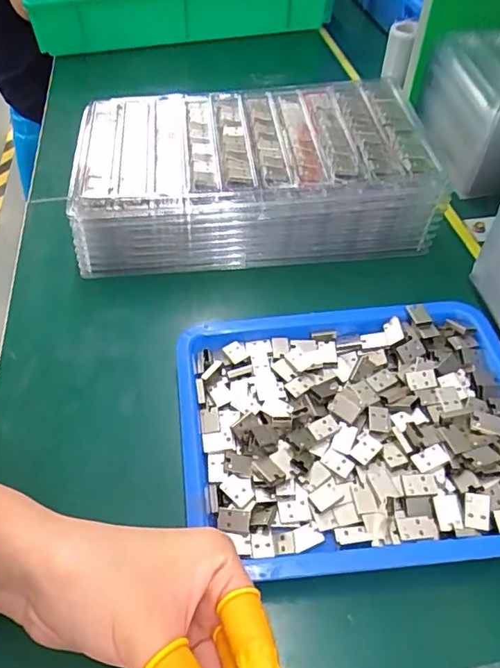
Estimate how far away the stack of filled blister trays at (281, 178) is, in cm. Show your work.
Edges: (65, 209), (448, 182)
Physical span: about 34.7 cm
Span in the image = sqrt((448 - 65)^2 + (209 - 182)^2) = 384 px
Focal length: about 520 px
Distance = focal length * physical span / span in the image = 520 * 34.7 / 384 = 47.0 cm
